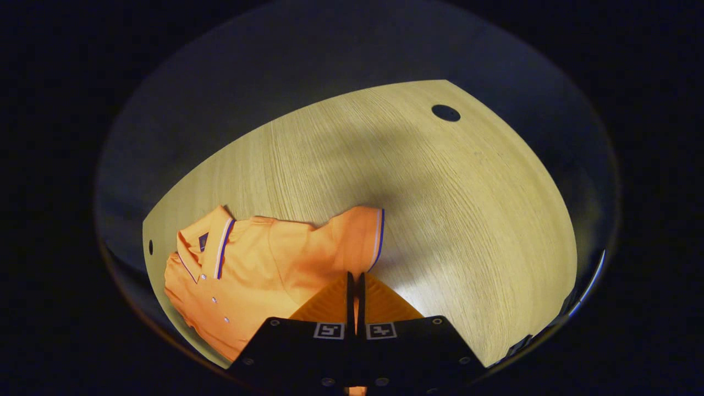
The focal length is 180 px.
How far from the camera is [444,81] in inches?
10.91

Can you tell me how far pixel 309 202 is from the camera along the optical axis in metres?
0.205

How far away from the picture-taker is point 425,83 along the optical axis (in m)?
0.273

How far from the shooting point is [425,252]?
16.6cm

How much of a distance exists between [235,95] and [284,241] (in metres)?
0.265

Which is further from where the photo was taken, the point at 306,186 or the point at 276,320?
the point at 306,186

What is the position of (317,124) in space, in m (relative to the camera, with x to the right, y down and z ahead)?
(-0.057, -0.142, 0.254)

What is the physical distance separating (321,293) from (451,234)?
0.481 feet

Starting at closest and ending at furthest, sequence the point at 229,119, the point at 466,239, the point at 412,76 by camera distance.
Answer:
1. the point at 466,239
2. the point at 229,119
3. the point at 412,76

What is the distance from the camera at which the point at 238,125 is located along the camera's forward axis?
25.0 centimetres

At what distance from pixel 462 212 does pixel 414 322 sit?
0.507 ft

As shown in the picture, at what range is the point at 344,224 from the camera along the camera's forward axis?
0.579 feet

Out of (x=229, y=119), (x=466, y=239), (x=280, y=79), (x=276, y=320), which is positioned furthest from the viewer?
(x=229, y=119)

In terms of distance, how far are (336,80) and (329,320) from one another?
351mm

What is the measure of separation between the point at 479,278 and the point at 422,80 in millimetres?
423

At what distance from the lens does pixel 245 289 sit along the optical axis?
6.68 inches

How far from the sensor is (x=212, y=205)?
23.0 centimetres

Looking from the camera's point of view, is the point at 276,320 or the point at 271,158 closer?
the point at 276,320

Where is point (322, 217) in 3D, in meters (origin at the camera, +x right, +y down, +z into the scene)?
(-0.034, 0.019, 0.196)

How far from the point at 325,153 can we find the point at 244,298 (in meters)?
0.247

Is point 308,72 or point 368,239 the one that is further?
point 308,72

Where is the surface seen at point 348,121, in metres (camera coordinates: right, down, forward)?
(-0.007, -0.143, 0.247)

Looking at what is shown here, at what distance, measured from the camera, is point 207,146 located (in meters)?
0.249
